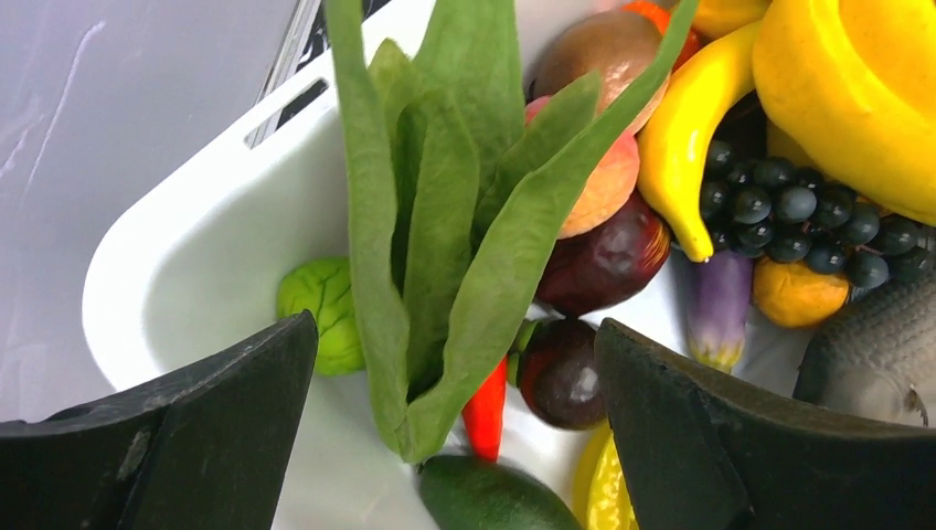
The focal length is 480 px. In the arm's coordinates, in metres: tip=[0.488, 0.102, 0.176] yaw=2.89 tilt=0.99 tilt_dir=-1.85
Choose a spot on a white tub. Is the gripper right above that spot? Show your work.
White tub: pixel (242, 215)
Going straight down, the gripper lands at: (452, 329)
Error right in the image ≈ -0.083 m
Error up in the image ≈ 0.044 m
Image right, in the arm's axes = (cos(yaw), sin(yaw)) = (cos(2.89), sin(2.89)) = (-0.969, 0.249)
Image up, in the arm's axes = (-sin(yaw), cos(yaw)) = (-0.249, -0.969)
Move = error right * image right + error up * image up = -0.083 * (-0.969, 0.249) + 0.044 * (-0.249, -0.969) = (0.069, -0.063) m
Goal = tip + move = (0.488, 0.102) + (0.069, -0.063) = (0.557, 0.039) m
Length of the move = sqrt(0.069^2 + (-0.063)^2) = 0.093 m
Lined up (within 0.02 m)? 0.093 >= 0.02, so no
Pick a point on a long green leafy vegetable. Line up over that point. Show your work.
Long green leafy vegetable: pixel (466, 184)
Going straight down, the gripper lands at: (452, 329)
Error right in the image ≈ 0.004 m
Error up in the image ≈ 0.043 m
Image right, in the arm's axes = (cos(yaw), sin(yaw)) = (cos(2.89), sin(2.89)) = (-0.969, 0.249)
Image up, in the arm's axes = (-sin(yaw), cos(yaw)) = (-0.249, -0.969)
Move = error right * image right + error up * image up = 0.004 * (-0.969, 0.249) + 0.043 * (-0.249, -0.969) = (-0.015, -0.041) m
Goal = tip + move = (0.488, 0.102) + (-0.015, -0.041) = (0.473, 0.061) m
Length of the move = sqrt((-0.015)^2 + (-0.041)^2) = 0.044 m
Already lined up (within 0.02 m)? 0.044 >= 0.02, so no
